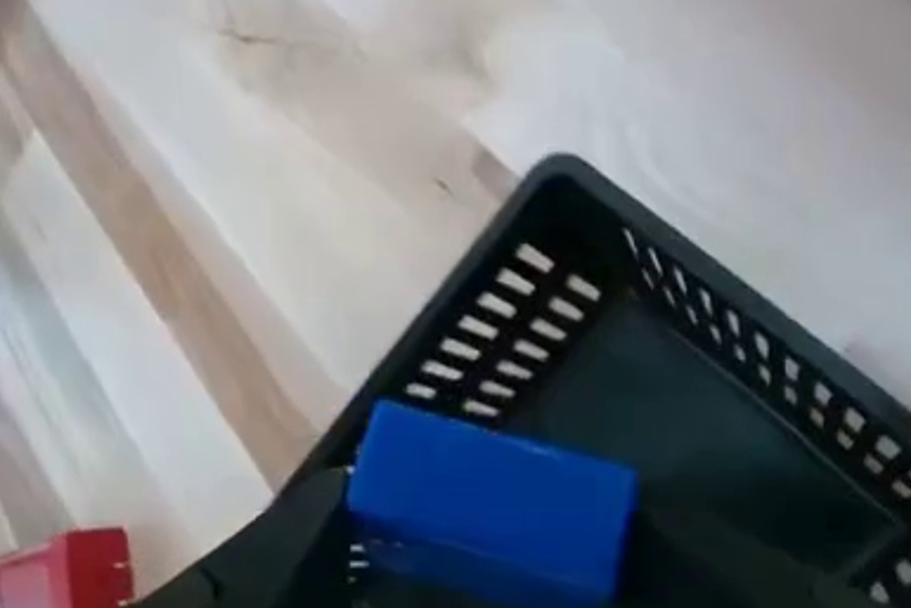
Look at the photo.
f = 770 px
Measured from the fingertips, the blue block at (x=493, y=505) is 19 millimetres away.
